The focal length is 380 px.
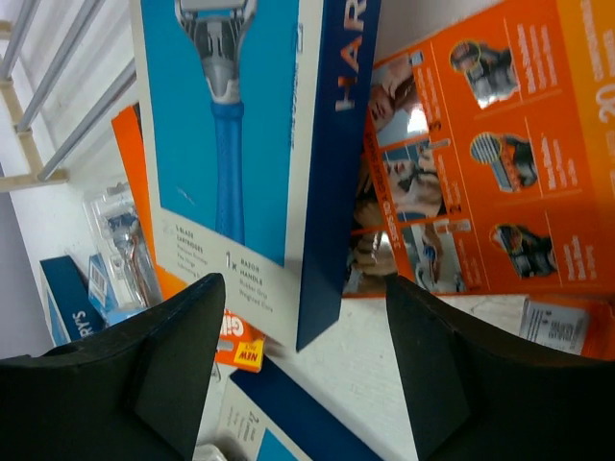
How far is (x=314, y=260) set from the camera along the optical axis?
0.16 metres

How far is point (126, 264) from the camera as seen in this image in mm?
344

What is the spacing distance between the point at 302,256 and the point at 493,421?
0.314ft

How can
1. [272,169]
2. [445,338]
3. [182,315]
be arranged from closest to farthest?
[445,338] → [182,315] → [272,169]

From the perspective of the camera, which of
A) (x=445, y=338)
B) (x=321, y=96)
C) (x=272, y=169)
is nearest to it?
(x=445, y=338)

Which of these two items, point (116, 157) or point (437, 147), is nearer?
point (437, 147)

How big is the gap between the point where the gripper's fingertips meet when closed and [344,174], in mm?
45

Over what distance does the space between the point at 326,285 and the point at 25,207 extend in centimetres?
59.1

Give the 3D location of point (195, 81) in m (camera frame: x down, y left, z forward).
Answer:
(-0.062, 0.046, 0.159)

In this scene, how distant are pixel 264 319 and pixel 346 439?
0.12m

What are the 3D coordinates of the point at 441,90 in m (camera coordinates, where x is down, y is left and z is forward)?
(-0.049, -0.048, 0.133)

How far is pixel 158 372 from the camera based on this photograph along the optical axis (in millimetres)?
88

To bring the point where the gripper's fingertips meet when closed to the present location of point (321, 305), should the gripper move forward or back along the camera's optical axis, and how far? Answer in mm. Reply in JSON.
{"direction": "forward", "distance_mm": 24}

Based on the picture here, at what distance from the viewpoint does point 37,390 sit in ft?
0.16

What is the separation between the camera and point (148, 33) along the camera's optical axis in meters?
0.17

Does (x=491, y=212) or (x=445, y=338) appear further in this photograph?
(x=491, y=212)

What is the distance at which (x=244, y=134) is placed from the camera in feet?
0.49

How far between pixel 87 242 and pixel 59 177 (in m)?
0.08

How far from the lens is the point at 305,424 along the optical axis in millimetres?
242

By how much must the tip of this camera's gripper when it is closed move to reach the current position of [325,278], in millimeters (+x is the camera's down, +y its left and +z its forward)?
(3, -12, 18)

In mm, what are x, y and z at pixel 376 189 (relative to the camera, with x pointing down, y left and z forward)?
(-17, -30, 159)

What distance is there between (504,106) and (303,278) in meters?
0.09

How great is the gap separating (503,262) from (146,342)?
11.9 centimetres

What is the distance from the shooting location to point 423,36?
0.14 metres

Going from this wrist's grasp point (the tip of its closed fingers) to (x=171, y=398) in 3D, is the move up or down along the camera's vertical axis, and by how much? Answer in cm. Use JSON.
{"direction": "down", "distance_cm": 2.4}

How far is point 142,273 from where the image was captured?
335mm

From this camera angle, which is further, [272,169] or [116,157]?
[116,157]
